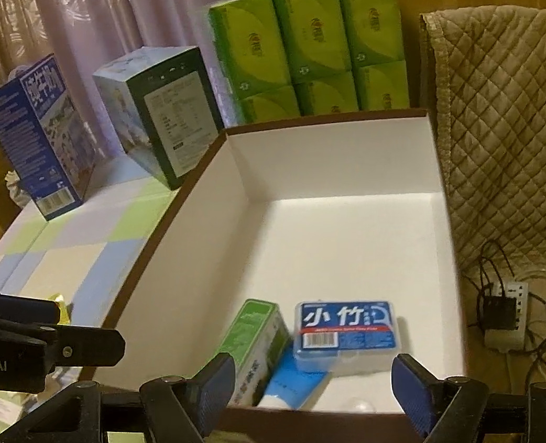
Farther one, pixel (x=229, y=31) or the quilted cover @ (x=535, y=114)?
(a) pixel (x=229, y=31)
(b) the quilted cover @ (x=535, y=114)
(b) the quilted cover @ (x=535, y=114)

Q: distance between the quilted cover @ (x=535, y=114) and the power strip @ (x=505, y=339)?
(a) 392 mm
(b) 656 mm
(a) 392 mm

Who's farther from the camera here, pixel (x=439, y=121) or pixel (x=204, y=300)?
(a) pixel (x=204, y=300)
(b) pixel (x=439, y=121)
(b) pixel (x=439, y=121)

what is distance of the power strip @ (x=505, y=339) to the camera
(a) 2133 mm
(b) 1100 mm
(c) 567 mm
(c) 567 mm

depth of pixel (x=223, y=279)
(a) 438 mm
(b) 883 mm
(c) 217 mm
(a) 438 mm

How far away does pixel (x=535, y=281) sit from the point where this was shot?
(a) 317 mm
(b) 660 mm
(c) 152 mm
(b) 660 mm

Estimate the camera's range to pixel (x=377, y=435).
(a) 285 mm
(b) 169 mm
(b) 169 mm

